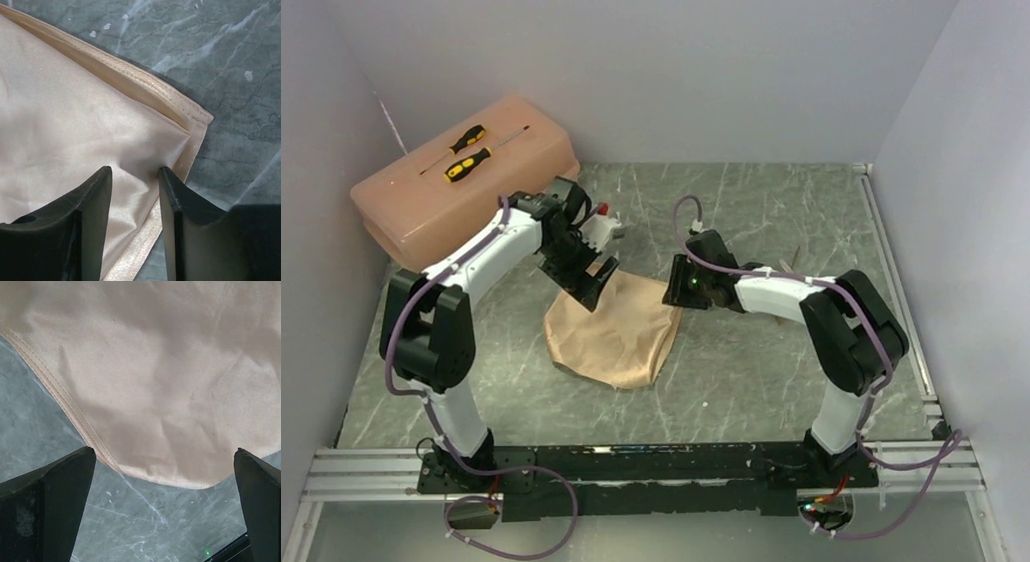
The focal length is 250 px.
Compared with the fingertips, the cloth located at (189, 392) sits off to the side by 2.0 cm right.
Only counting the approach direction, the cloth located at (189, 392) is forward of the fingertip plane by 8.7 cm.
